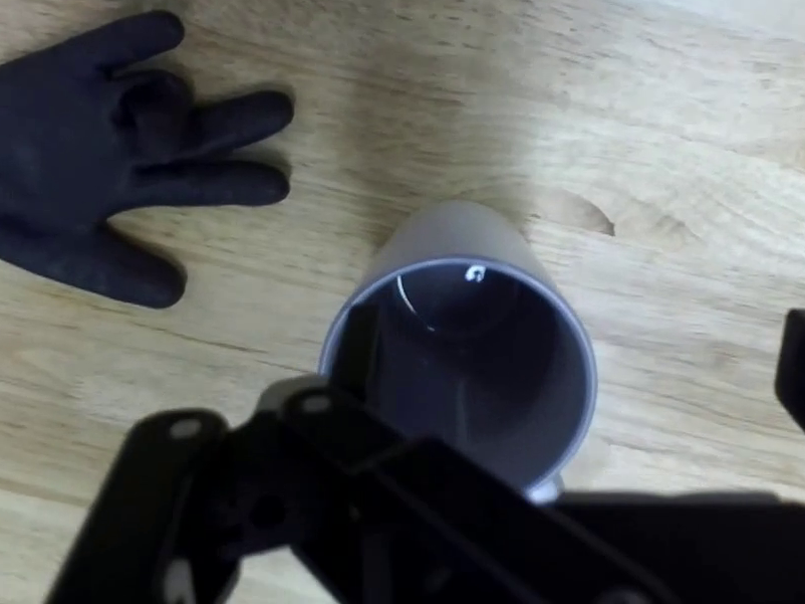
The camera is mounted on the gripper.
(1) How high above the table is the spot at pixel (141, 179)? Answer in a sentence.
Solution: The spot at pixel (141, 179) is 0.6 inches above the table.
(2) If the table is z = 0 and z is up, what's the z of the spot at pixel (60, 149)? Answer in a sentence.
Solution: Measured up from the table, the spot at pixel (60, 149) is at 0.7 inches.
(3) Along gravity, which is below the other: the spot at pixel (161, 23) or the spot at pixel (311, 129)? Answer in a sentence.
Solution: The one that's lower is the spot at pixel (311, 129).
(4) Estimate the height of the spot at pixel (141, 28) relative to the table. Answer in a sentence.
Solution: Relative to the table, the height of the spot at pixel (141, 28) is 0.9 inches.
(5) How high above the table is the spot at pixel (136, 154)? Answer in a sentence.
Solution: Relative to the table, the height of the spot at pixel (136, 154) is 0.7 inches.
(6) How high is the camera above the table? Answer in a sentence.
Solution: The lens's height over the table is 13.0 inches.
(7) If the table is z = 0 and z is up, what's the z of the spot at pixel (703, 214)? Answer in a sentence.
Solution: Relative to the table, the height of the spot at pixel (703, 214) is 0.0 inches.
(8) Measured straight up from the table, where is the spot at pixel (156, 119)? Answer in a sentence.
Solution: Measured up from the table, the spot at pixel (156, 119) is at 0.9 inches.
